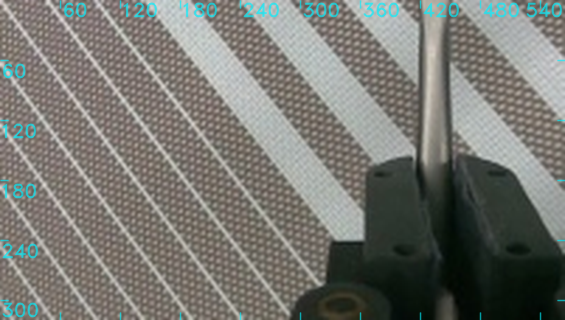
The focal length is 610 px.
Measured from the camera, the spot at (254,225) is 181 millimetres away.
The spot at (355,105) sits 170 millimetres from the camera.
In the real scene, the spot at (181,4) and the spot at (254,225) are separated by 71 millimetres, point to point.
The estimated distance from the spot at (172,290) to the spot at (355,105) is 78 millimetres.
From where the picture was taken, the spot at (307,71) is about 176 millimetres away.
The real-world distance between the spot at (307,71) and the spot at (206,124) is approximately 35 millimetres.
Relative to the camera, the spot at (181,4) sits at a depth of 191 millimetres.
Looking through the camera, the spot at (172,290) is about 190 millimetres away.
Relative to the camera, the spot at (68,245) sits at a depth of 202 millimetres.
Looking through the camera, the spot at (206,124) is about 187 millimetres away.
